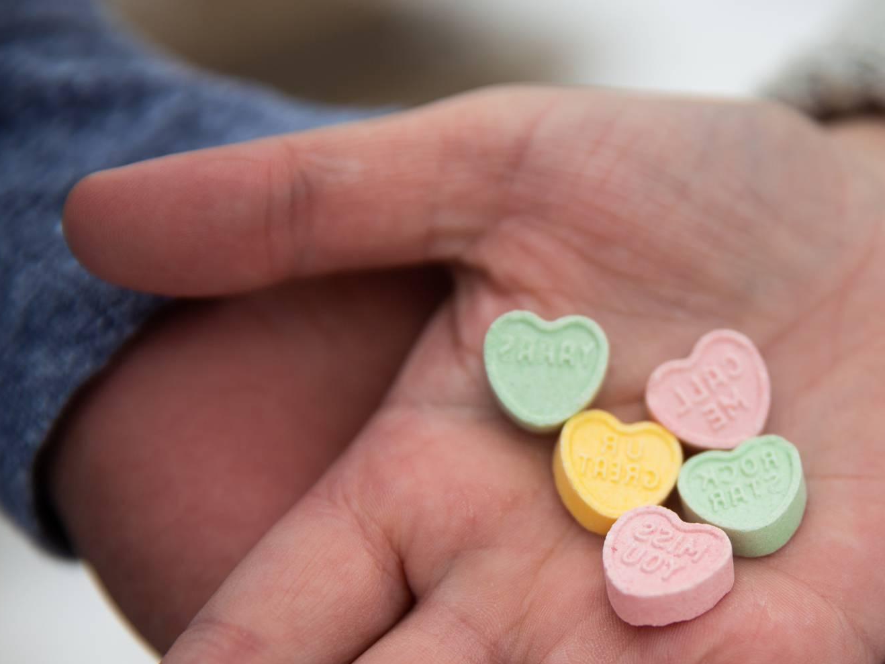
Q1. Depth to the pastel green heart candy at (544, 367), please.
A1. approximately 20.2 cm

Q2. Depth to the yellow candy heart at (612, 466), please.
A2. approximately 19.9 cm

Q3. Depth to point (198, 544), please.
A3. approximately 20.3 cm

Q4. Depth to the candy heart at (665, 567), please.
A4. approximately 18.3 cm

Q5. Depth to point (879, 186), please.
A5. approximately 23.0 cm

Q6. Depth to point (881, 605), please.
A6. approximately 19.1 cm

